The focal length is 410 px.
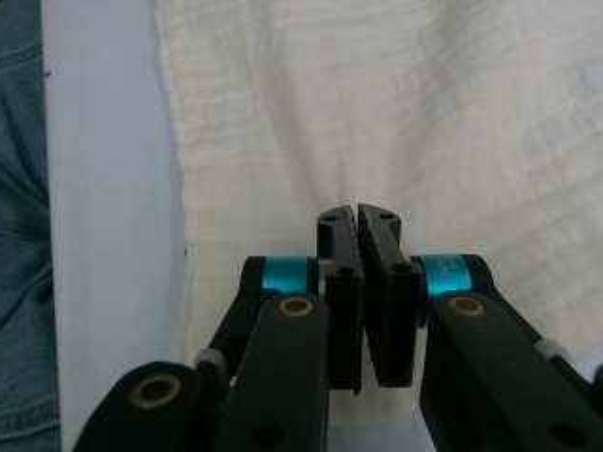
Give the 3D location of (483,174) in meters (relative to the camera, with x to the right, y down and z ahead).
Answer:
(0.056, -0.016, 0.124)

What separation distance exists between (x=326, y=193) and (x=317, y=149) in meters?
0.02

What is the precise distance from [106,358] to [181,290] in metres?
0.03

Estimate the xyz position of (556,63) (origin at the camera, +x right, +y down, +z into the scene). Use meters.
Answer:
(0.089, -0.057, 0.139)

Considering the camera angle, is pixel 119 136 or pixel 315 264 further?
pixel 119 136

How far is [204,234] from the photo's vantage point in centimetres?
12.5

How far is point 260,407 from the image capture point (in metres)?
0.05

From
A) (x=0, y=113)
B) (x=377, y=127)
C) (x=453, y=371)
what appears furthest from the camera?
(x=0, y=113)

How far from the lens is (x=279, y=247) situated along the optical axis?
0.362 feet

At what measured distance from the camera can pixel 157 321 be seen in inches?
4.55

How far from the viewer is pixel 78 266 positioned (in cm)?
12.6

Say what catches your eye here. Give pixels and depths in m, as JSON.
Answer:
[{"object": "cloth", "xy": [479, 121], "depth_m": 0.132}]

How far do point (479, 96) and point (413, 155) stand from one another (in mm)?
33

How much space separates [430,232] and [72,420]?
109 millimetres

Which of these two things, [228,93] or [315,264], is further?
[228,93]

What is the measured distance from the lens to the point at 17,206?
26.2 cm

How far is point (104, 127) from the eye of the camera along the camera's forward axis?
148 mm

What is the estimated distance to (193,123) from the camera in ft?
0.47
